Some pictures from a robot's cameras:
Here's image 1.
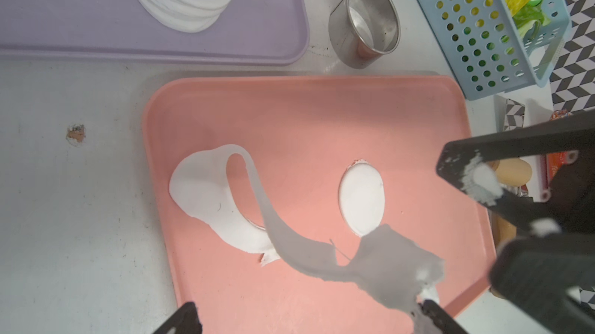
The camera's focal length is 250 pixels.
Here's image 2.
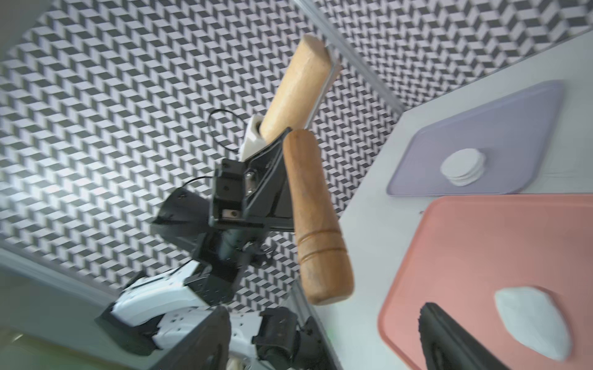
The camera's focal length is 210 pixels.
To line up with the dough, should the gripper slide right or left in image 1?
left
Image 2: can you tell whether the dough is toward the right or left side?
right
